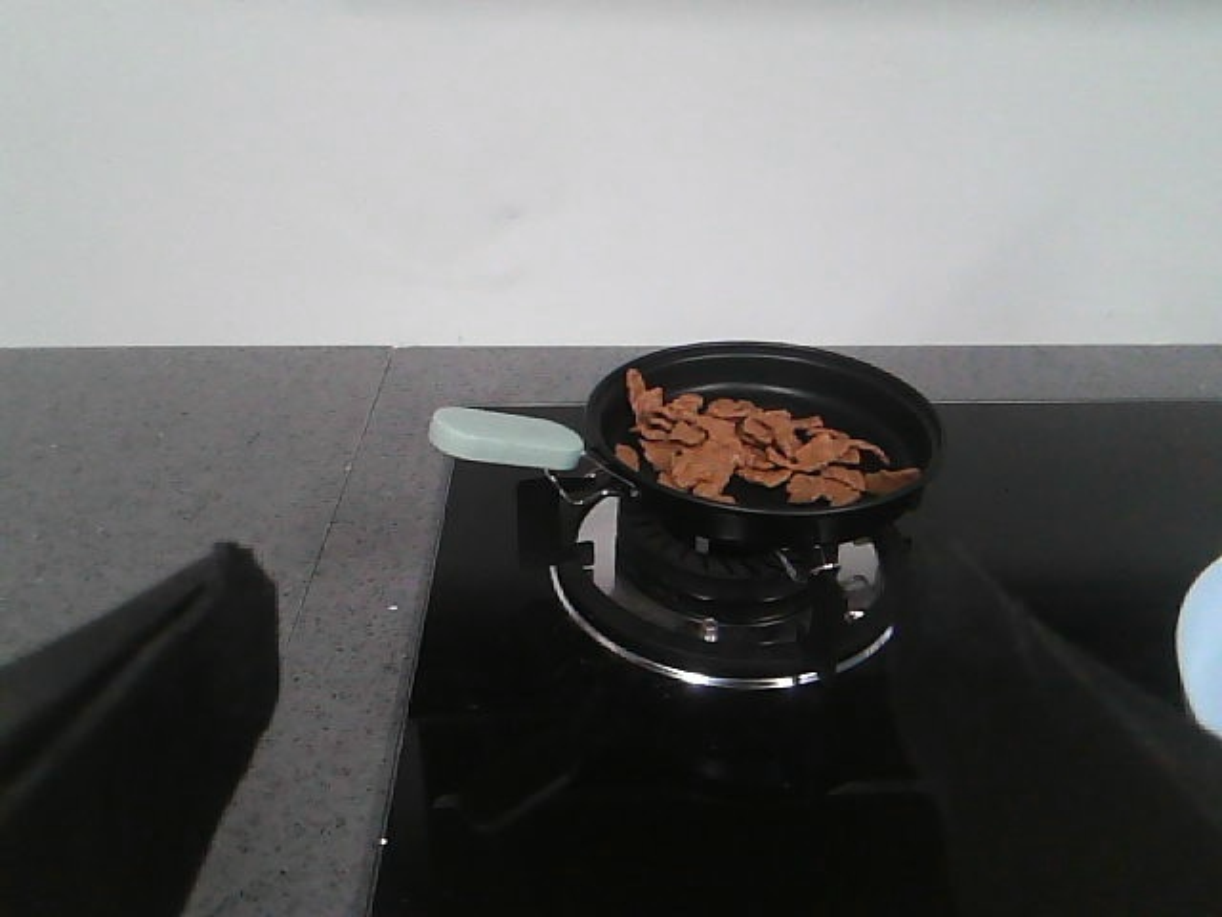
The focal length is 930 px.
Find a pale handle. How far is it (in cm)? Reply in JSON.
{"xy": [468, 434], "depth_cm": 35.9}
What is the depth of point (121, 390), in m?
0.632
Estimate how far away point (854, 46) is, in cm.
61.5
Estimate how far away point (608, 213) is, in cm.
66.4
